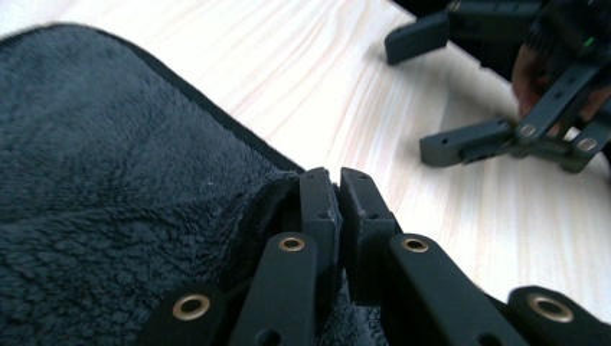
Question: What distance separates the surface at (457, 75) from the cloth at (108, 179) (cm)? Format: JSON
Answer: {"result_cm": 24.9}

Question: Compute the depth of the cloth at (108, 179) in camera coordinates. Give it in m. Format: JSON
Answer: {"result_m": 0.106}

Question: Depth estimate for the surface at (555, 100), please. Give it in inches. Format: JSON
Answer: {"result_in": 5.8}

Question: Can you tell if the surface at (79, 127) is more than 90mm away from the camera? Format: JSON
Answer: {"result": true}

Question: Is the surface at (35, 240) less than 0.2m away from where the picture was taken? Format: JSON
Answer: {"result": true}

